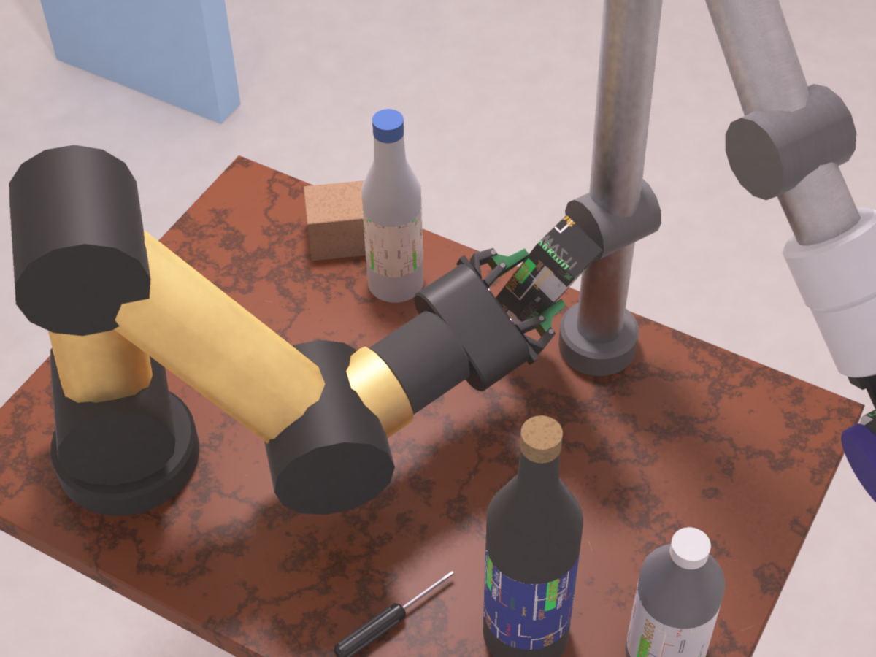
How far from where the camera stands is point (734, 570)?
128.0 centimetres

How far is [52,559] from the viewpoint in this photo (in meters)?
2.36

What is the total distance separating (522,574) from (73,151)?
492mm

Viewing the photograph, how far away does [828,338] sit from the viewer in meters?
1.01

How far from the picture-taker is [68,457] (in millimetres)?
1252

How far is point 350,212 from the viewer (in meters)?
1.50

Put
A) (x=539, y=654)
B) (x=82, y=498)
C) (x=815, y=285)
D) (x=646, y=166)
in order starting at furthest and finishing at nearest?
(x=646, y=166)
(x=82, y=498)
(x=539, y=654)
(x=815, y=285)

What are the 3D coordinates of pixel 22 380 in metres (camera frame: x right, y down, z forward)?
(-0.774, 0.097, 2.610)

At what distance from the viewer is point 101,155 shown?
1.14 meters

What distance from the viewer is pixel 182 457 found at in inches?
52.12

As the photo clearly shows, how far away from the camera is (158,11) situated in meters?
2.90

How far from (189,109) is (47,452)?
1818 millimetres

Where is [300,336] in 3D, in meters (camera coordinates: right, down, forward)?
(-0.144, 0.008, 1.463)

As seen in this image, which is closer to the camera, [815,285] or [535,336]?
[815,285]

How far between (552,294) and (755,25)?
0.38m

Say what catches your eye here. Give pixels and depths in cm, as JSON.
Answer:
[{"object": "bottle", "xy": [676, 599], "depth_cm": 110.5}, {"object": "box", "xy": [548, 271], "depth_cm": 124.0}]

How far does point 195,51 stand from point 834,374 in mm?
1445

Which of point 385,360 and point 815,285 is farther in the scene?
point 385,360
